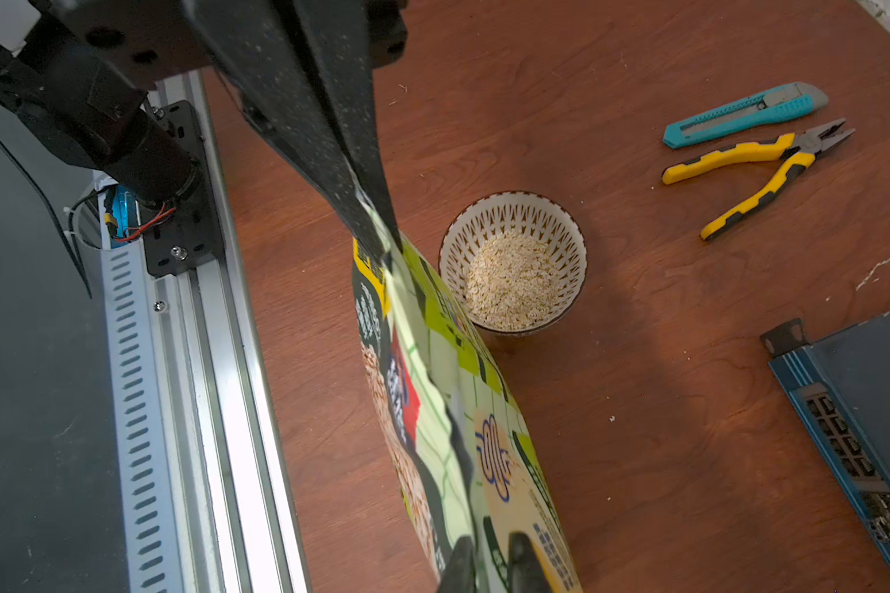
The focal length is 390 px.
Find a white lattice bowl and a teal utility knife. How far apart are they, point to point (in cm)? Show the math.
White lattice bowl: pixel (509, 211), depth ≈ 32.8 cm
Teal utility knife: pixel (789, 101), depth ≈ 38.3 cm
Offset across the image ≈ 30.4 cm
Depth offset = 38.3 − 32.8 = 5.5 cm
Total distance = √(offset across the image² + depth offset²) = √(30.4² + 5.5²) = 30.9 cm
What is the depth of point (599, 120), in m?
0.41
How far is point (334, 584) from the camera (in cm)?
29.2
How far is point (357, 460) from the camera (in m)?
0.32
